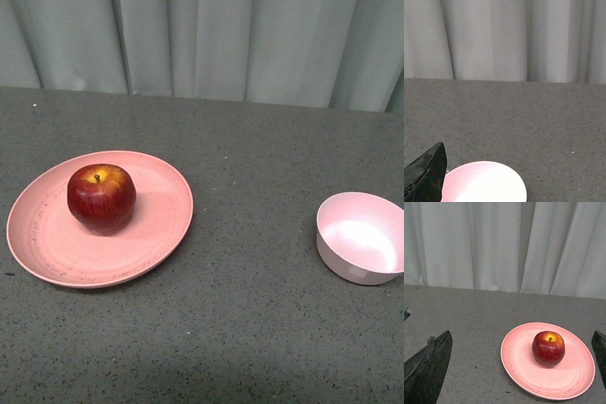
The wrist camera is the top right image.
Euclidean the point at 489,56–the point at 532,30 (cm) ... 11.5
direct distance the point at 474,182–the point at 463,113 (cm) ... 19.8
est. distance the point at 540,101 to the point at 495,94 (cm) ... 10.2
the point at 489,56 z distance from camera (cm) ... 69.0
the point at 540,101 depth value (cm) ... 64.2
lens-to-point at 564,90 distance (cm) ... 67.4
